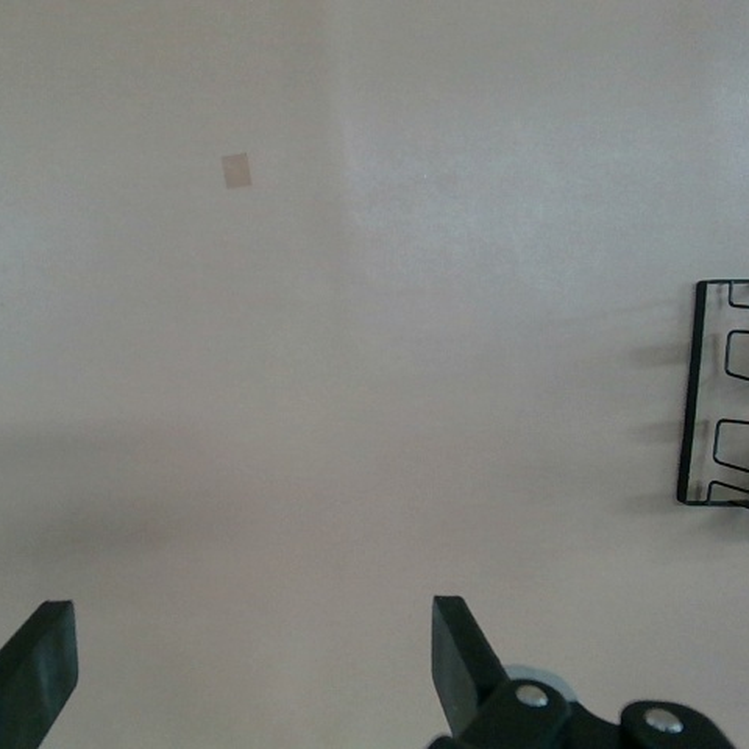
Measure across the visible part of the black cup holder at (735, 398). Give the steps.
True span: about 22.8 cm
Edges: (732, 280), (732, 506)
Apparent span = 506 - 280 = 226 px
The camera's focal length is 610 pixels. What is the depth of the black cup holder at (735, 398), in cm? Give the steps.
Depth = focal length * true span / apparent span = 610 * 22.8 / 226 = 61.5 cm
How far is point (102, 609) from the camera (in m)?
0.60
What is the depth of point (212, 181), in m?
0.56
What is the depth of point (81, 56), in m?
0.54
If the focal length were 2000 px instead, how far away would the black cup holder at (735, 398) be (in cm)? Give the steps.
Depth = focal length * true span / apparent span = 2000 * 22.8 / 226 = 201.8 cm
